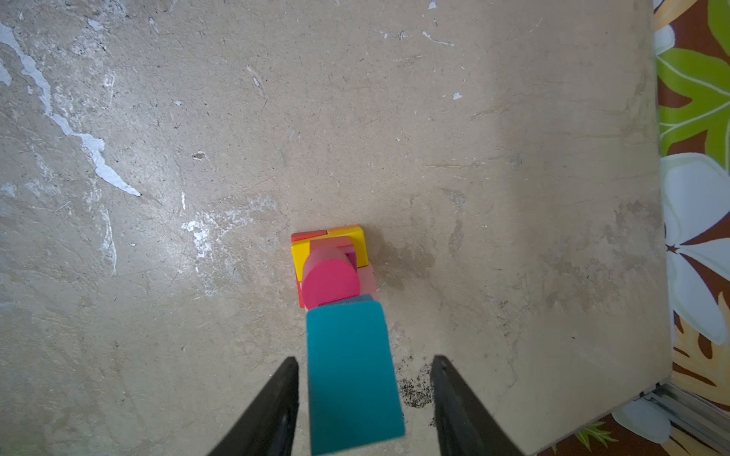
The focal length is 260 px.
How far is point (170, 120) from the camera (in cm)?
19.5
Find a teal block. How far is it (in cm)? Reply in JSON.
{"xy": [356, 415], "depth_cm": 8.2}
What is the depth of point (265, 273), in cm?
22.6
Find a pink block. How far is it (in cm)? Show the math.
Location: (330, 281)
Opposite edges: (301, 282), (353, 267)
Size in pixels = √((353 − 301)² + (282 − 267)²) = 54 px
Actual size ≈ 2.6 cm
Distance from the camera = focal length × actual size ÷ size in pixels = 260 × 2.6 ÷ 54 = 12.5 cm
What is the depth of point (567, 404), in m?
0.322
